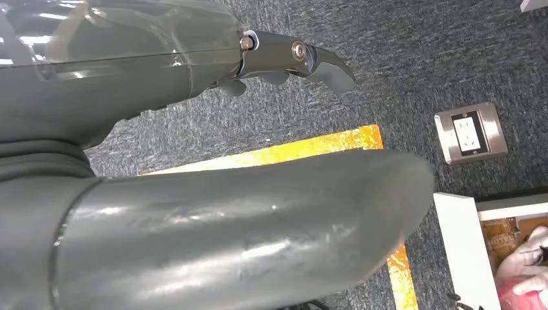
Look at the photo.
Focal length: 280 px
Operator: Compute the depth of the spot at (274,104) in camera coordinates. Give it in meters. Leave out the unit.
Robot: 0.759
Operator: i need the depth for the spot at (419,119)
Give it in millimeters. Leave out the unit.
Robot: 667
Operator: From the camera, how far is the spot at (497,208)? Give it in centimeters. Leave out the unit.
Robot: 49.7
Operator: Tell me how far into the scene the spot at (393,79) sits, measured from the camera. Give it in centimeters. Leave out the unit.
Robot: 69.1
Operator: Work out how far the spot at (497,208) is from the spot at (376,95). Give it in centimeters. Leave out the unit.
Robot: 35.0
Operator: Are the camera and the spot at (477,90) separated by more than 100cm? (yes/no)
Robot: no
